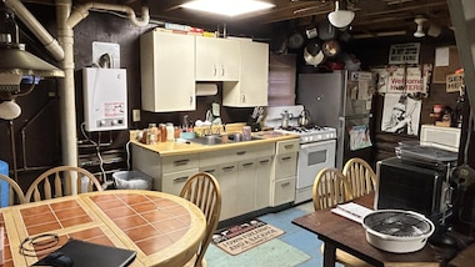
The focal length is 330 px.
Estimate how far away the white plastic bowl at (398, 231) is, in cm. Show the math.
Edge pixels: (362, 228), (434, 228)
Physical size ≈ 35.8 cm
Size in the image = 434 − 362 = 72 px
Distance from the camera = focal length × physical size / size in the image = 330 × 35.8 / 72 = 164.1 cm
